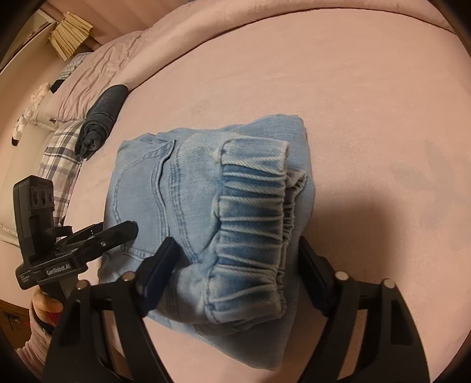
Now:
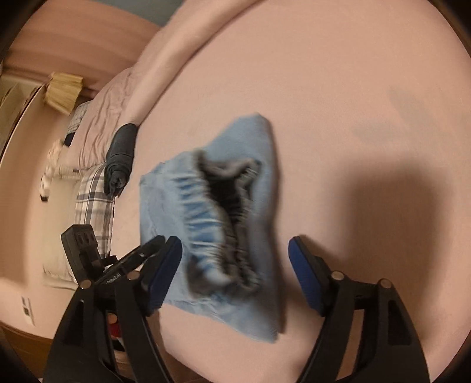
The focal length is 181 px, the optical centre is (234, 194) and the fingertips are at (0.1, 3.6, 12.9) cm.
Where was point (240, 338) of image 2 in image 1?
[221, 359]
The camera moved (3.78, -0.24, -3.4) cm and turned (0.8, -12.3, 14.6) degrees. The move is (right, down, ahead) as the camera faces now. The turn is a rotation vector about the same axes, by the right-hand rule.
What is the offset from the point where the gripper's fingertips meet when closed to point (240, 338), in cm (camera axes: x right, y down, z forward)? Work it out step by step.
Match in image 1: (221, 359)
Lens distortion: too large to triangulate
Estimated depth ≈ 13.0 cm
Right of the camera ≈ 0.5 cm
Down from the camera ≈ 13.5 cm
Offset = (right, down, depth) − fingertips = (0.5, 13.5, 13.0) − (0.1, 3.6, 12.9) = (0.4, 9.9, 0.1) cm
Would the fingertips close on that exact spot? no
